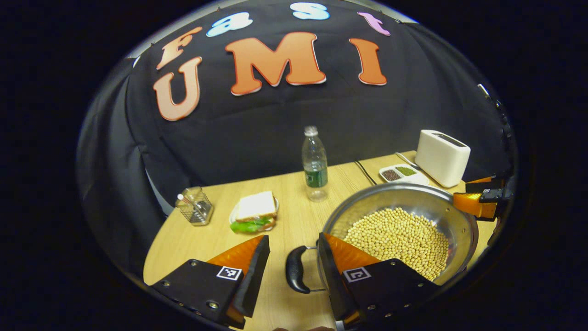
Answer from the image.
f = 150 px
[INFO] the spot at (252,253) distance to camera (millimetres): 98
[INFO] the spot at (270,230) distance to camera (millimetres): 274
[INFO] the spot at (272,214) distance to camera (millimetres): 289
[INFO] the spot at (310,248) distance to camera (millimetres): 220
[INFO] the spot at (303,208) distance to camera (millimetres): 328
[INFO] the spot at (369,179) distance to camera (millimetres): 396
